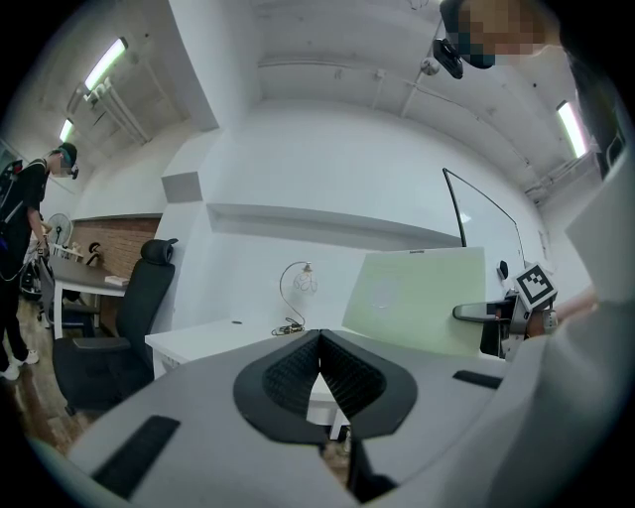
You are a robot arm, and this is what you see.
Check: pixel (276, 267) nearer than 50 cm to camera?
No.
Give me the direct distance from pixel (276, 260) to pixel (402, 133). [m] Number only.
1.754
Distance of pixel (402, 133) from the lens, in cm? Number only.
118.3
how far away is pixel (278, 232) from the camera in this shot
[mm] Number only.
1010
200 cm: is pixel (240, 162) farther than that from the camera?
No.
